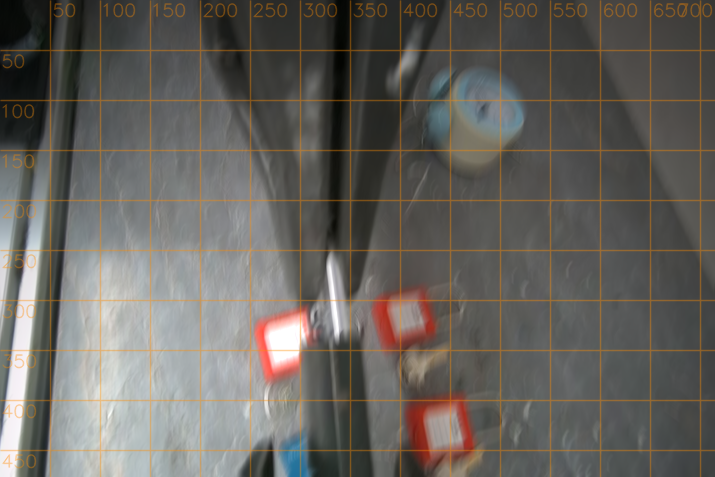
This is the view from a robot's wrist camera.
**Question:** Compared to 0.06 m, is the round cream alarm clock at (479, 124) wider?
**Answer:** yes

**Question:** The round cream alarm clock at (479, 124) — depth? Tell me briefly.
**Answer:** The camera is separated from the round cream alarm clock at (479, 124) by 0.326 m.

